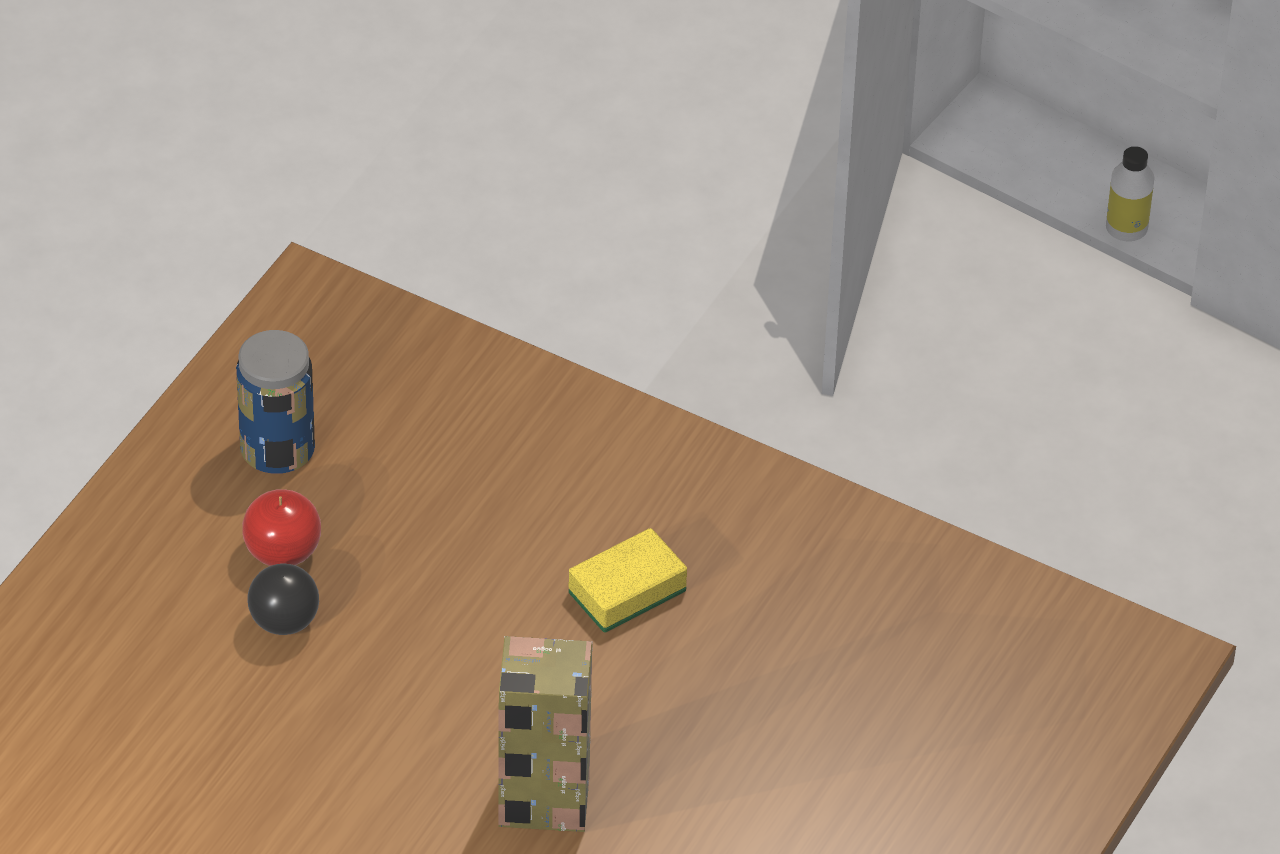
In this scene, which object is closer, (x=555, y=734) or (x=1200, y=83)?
(x=555, y=734)

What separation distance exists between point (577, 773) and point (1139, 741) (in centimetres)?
53.7

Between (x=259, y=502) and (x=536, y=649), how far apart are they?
407 millimetres

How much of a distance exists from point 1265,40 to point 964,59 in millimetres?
627

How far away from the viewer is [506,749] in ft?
15.986

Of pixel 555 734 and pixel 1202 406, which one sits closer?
pixel 555 734

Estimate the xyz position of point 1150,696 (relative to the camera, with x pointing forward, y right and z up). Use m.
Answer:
(5.075, 0.473, -0.250)

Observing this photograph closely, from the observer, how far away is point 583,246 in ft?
21.889

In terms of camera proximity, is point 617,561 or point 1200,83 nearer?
point 617,561

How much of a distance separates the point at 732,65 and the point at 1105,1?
57.6cm

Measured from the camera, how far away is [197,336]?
6559 millimetres

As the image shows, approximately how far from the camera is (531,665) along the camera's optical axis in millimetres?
4834

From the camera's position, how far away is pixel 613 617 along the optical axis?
510.3 cm

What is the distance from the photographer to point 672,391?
21.374 feet

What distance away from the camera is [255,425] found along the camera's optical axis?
17.012 ft

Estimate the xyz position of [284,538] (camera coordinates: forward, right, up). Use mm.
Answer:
(5110, -332, -104)

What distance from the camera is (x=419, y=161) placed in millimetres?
6764
